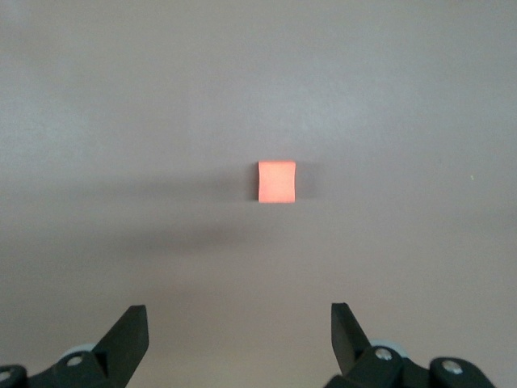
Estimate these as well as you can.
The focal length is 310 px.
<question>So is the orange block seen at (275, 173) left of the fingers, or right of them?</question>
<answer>right</answer>
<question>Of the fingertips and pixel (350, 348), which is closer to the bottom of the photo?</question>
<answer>pixel (350, 348)</answer>
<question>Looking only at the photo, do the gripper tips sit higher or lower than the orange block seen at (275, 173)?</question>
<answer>lower</answer>
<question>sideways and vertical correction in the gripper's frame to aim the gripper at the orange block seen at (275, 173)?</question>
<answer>1.6 in right / 2.1 in up</answer>
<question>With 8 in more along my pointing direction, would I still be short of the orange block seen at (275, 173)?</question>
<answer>yes</answer>
